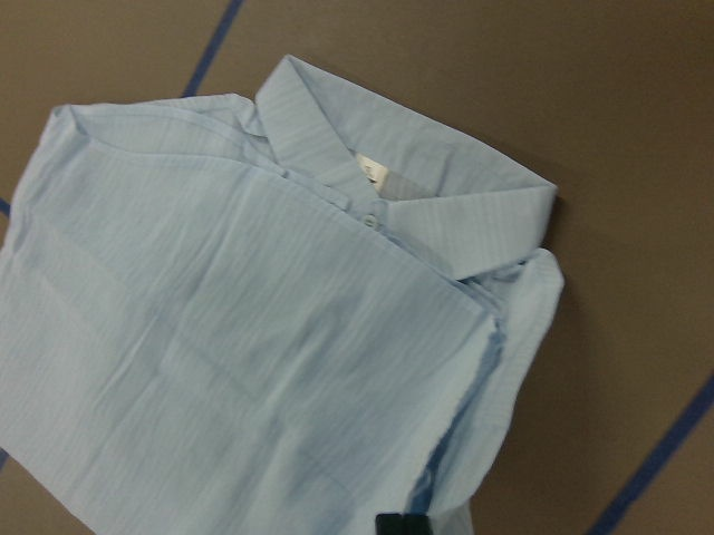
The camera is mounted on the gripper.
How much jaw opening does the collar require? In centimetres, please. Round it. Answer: About 7cm across.
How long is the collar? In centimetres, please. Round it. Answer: close to 22cm
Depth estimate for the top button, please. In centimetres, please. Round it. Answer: 35cm from the camera.
